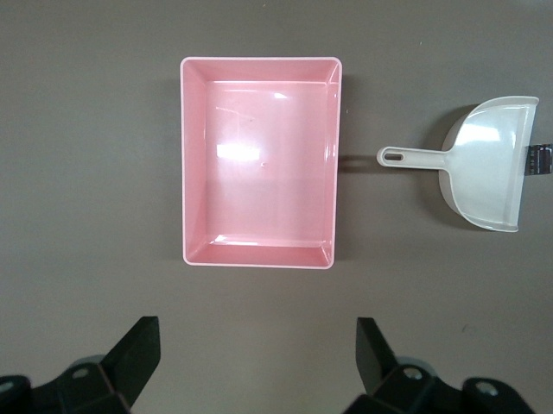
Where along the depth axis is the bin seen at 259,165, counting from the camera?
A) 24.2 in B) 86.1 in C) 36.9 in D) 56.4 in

A

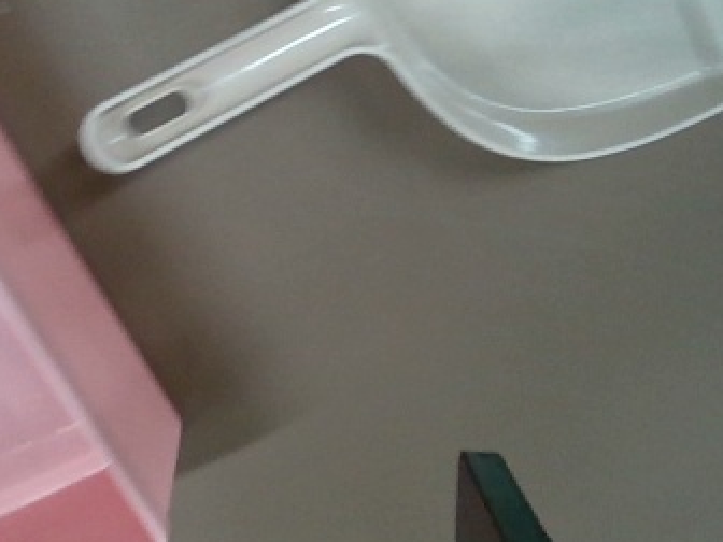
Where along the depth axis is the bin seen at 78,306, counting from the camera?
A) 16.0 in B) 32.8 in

A

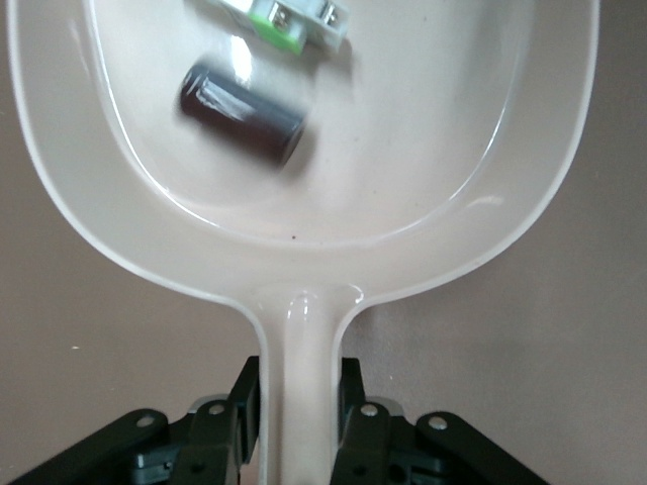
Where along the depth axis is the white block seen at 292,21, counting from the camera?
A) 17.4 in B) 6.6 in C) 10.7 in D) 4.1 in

B

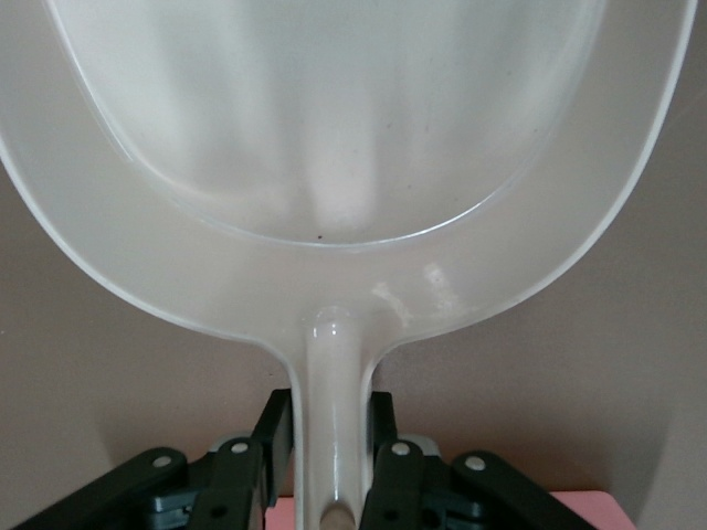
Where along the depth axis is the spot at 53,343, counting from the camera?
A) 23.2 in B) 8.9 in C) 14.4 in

B

